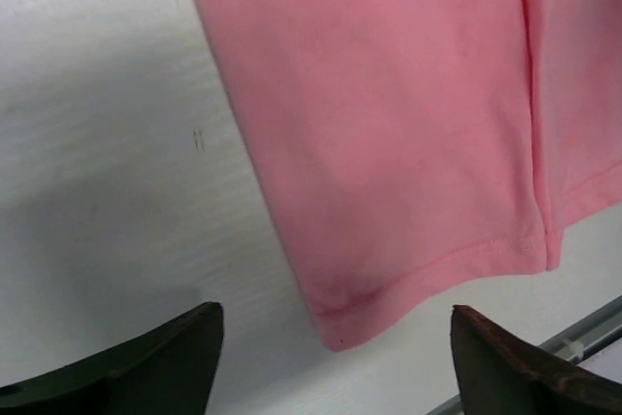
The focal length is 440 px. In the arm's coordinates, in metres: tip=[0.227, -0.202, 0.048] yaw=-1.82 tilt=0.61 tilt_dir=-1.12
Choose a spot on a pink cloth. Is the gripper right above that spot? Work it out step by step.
Pink cloth: at (429, 131)
Going straight down, the gripper lands at: (293, 265)
Error right in the image: about 0.061 m
Error up in the image: about 0.047 m
Image right, in the arm's axes = (cos(yaw), sin(yaw)) = (cos(-1.82), sin(-1.82)) = (-0.247, -0.969)
Image up, in the arm's axes = (-sin(yaw), cos(yaw)) = (0.969, -0.247)
Move = error right * image right + error up * image up = 0.061 * (-0.247, -0.969) + 0.047 * (0.969, -0.247) = (0.030, -0.071) m
Goal = tip + move = (0.227, -0.202) + (0.030, -0.071) = (0.257, -0.273) m
Distance to move = sqrt(0.030^2 + (-0.071)^2) = 0.077 m
Lined up (within 0.02 m)? 0.077 >= 0.02, so no
